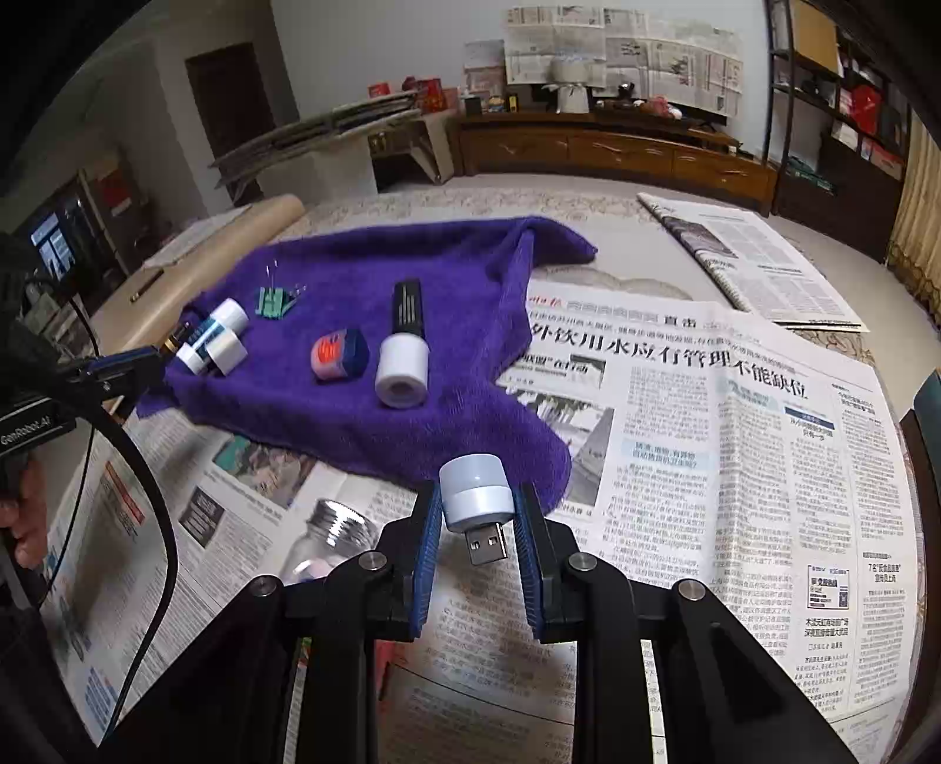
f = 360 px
<question>To bring the camera into contact with one of the white charger seen at (475, 489) or the white cylinder seen at (403, 354), which needs more travel?</question>
<answer>The white cylinder.</answer>
<question>Would the white charger seen at (475, 489) lead if the white charger seen at (475, 489) and the white cylinder seen at (403, 354) got reeled in toward the camera together?</question>
<answer>Yes.</answer>
